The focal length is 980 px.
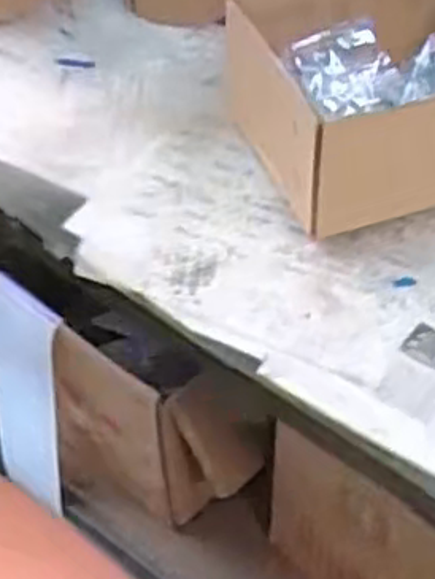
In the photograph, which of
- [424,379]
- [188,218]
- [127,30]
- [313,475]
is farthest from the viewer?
[313,475]

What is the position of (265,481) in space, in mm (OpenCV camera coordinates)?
(44, 176, 883)

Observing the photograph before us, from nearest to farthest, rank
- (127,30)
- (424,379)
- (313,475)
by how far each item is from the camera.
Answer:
(424,379), (127,30), (313,475)

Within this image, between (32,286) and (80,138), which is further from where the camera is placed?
(32,286)

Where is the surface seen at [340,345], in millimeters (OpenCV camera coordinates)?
(72, 33, 571)

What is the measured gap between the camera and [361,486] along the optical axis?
85.9 cm

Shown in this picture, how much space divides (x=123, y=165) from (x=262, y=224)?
0.328 ft

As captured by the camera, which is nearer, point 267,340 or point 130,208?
point 267,340

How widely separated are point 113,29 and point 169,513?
17.12 inches

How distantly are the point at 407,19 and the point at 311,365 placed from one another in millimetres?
282

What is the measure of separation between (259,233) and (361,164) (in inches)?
3.10

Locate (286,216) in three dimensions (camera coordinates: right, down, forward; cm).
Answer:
(4.5, -4.7, 64.4)

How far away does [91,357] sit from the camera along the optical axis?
33.02 inches

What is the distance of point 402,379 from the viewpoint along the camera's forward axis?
0.55 m

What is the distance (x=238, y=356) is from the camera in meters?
0.56

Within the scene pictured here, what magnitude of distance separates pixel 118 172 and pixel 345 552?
43.4cm

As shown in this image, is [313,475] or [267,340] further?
[313,475]

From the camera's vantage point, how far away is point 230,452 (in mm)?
857

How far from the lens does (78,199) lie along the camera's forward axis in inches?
25.33

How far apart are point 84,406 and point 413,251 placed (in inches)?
15.30

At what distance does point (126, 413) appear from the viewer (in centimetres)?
84.4

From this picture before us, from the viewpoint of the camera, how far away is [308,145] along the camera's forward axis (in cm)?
59.4
